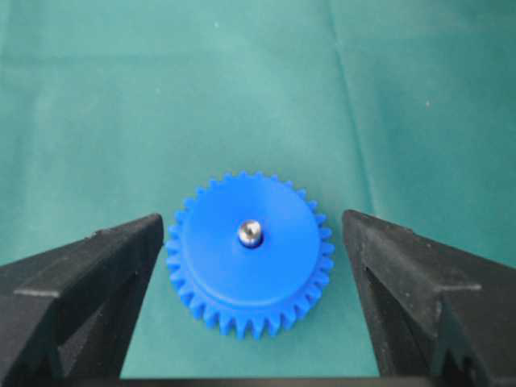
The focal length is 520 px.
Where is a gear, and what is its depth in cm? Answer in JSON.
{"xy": [249, 254], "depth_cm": 27.0}
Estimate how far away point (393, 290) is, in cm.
12.2
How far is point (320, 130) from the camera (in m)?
0.343
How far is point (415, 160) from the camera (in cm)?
33.7
